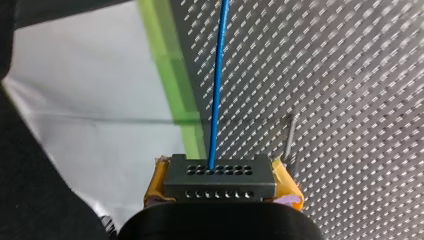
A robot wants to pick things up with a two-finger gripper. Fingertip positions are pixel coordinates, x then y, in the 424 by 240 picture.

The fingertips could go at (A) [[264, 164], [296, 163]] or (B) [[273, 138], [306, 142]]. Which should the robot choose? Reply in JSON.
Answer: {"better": "B", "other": "slips"}

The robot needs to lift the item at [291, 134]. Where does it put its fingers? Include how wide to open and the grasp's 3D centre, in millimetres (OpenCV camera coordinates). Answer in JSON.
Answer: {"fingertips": [[280, 139], [299, 143]], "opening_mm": 30, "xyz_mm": [119, 20, 468]}

